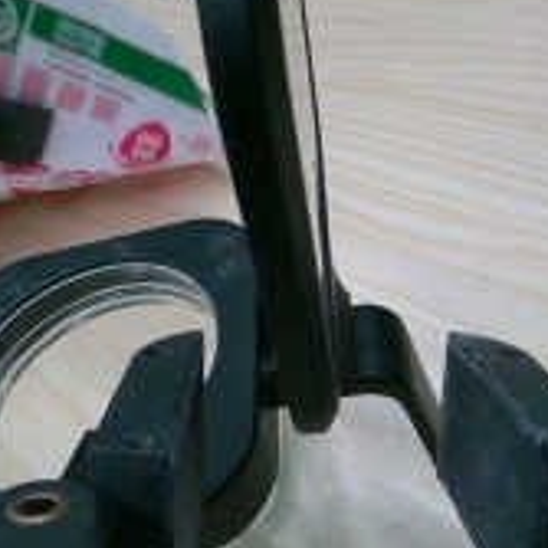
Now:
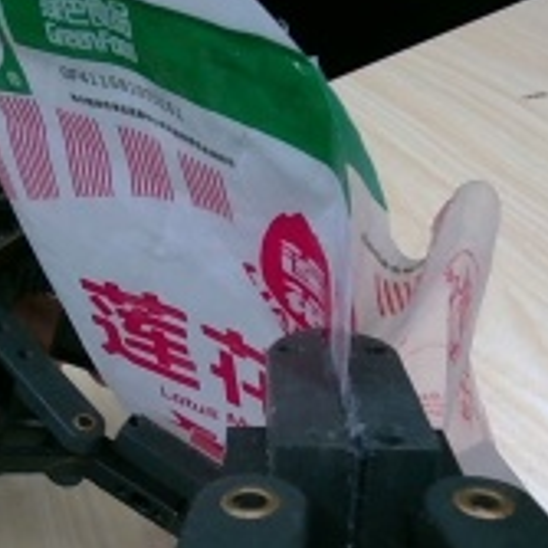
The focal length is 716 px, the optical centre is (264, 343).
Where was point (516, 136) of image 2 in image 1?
[142, 15]
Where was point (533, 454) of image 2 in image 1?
hidden
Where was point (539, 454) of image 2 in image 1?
hidden
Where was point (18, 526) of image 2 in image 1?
out of view
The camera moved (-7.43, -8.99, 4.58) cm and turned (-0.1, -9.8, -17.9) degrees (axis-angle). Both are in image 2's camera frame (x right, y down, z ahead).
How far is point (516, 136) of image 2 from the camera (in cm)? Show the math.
Same point in image 1: (142, 15)
Lens distortion: small
Corrected for the turn = (142, 15) rotated by (0.1, 9.8, 17.9) degrees = (370, 12)
Shift in x = 370 - 516 = -146 px
Pixels from centre = 370 - 264 = 106 px
Depth = (focal length × move right - pixels from centre × move ahead) / shift = (716 × (-7.43) - 106 × 4.58) / (-146) = (-5319.88 - 485.48) / (-146) = -5805.36 / (-146) = 39.8 cm
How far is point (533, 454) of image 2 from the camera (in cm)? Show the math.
Same point in image 1: hidden, so can't triangulate
Estimated depth ≈ 25.3 cm
